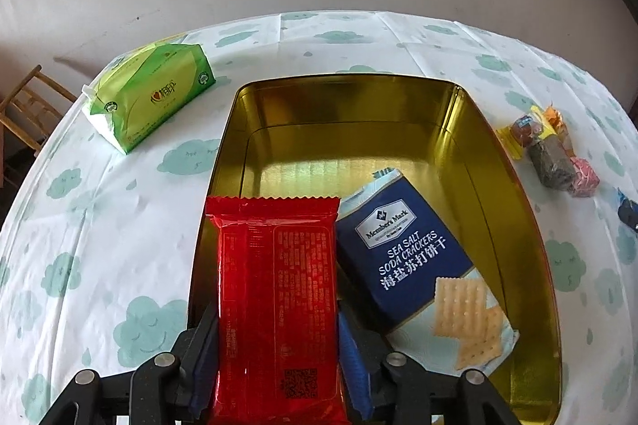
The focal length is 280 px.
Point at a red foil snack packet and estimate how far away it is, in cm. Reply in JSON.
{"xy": [277, 392], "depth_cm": 8.9}
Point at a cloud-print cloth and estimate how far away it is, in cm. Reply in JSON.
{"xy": [89, 278], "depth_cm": 18.6}
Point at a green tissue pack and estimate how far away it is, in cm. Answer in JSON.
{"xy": [149, 84], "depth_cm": 22.6}
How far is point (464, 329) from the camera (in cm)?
9.6
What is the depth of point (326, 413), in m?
0.09
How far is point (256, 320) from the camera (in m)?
0.10
